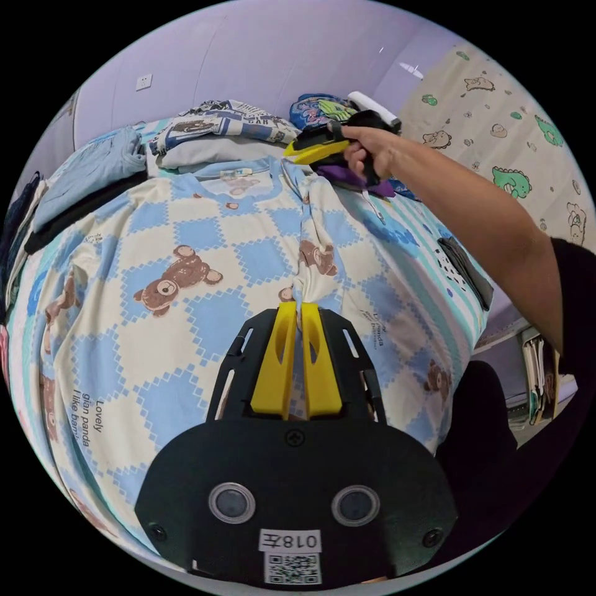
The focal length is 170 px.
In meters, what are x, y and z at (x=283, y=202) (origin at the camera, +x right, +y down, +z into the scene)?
(-0.037, -0.227, 0.356)

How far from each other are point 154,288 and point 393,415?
0.368 metres

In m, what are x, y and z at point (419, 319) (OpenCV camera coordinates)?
(0.228, 0.030, 0.285)

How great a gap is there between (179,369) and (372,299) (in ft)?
0.948

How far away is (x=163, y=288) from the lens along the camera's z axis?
0.615 feet

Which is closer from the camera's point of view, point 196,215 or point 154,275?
point 154,275

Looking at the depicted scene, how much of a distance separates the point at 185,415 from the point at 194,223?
11.24 inches

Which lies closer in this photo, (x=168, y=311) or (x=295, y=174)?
(x=168, y=311)

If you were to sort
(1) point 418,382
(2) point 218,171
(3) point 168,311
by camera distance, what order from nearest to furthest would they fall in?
(3) point 168,311 → (1) point 418,382 → (2) point 218,171

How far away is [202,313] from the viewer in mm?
194

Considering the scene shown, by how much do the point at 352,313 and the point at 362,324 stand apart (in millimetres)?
22

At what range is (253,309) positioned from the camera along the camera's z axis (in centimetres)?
22.1

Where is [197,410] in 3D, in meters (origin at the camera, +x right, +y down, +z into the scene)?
(-0.106, 0.110, 0.142)

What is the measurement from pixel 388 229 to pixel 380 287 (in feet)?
1.077

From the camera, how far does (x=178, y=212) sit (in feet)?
0.824

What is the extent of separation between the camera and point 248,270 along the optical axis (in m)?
0.245

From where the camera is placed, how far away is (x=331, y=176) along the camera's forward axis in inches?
18.56

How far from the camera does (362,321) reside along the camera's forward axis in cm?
24.9

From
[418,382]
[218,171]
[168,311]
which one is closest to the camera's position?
[168,311]

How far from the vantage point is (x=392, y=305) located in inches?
11.02

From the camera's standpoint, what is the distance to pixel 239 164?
345 mm

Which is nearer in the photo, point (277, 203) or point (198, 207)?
point (198, 207)

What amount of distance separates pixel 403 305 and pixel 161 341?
1.230 ft
